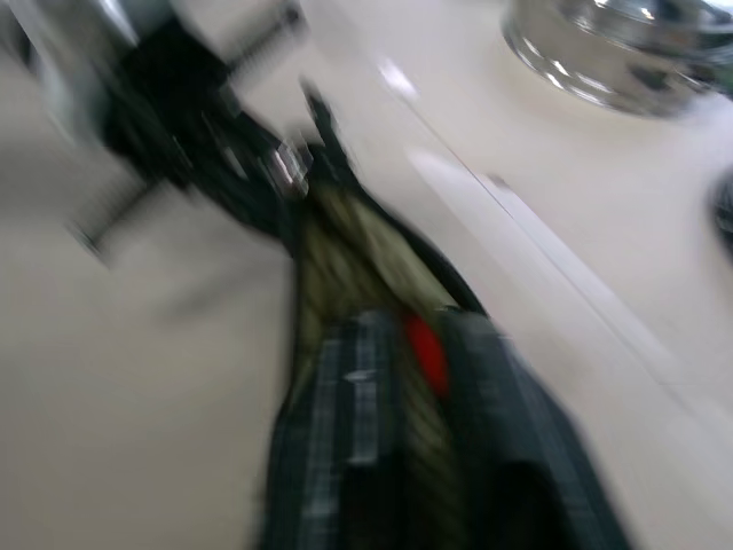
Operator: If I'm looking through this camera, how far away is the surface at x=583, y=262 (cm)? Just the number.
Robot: 27.9
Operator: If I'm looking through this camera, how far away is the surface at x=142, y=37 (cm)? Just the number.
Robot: 14.3
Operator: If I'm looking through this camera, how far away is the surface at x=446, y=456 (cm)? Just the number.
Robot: 6.8
